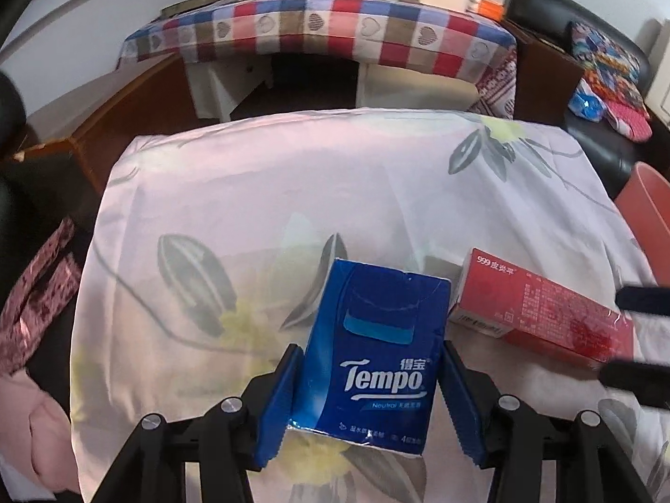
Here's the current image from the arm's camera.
Is the strip of image to the left of the long red box at pixel (539, 314) wider than the strip to its right?
yes
Which half of the frame is the better place to drop a tool that must not touch the part of the long red box at pixel (539, 314), right or left?
left
